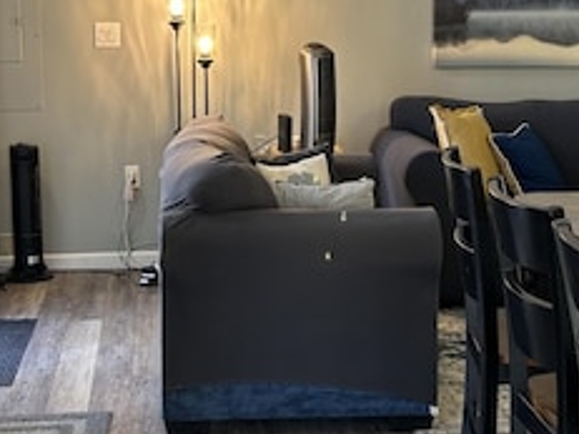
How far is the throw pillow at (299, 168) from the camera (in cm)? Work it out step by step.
Edge pixels: (259, 170), (329, 162)
Actual size ≈ 25.5 cm
Size in pixels = sqrt((329 - 259)^2 + (170 - 162)^2) = 70 px
Focal length ≈ 1190 px
Distance from the camera = focal length * actual size / size in pixels = 1190 * 25.5 / 70 = 433.5 cm
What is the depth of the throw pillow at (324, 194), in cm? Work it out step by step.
Edge pixels: (274, 197), (375, 193)
Actual size ≈ 33.1 cm
Size in pixels = sqrt((375 - 274)^2 + (197 - 193)^2) = 101 px
Distance from the camera = focal length * actual size / size in pixels = 1190 * 33.1 / 101 = 390.0 cm
